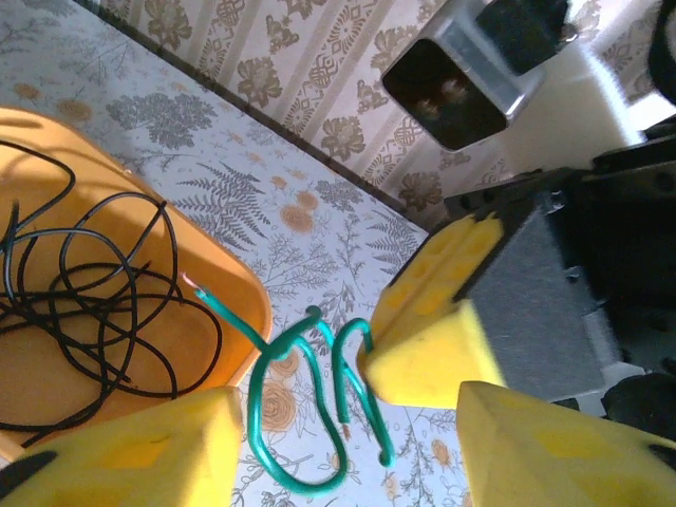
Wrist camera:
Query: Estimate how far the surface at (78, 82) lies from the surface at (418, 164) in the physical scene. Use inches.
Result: 16.7 inches
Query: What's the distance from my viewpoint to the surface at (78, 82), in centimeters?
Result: 41.6 centimeters
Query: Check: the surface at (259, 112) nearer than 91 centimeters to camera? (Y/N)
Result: Y
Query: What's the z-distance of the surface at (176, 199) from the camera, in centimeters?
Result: 38.7 centimeters
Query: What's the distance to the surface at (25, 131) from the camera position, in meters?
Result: 0.277 meters
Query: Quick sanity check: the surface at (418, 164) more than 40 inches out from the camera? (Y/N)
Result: N
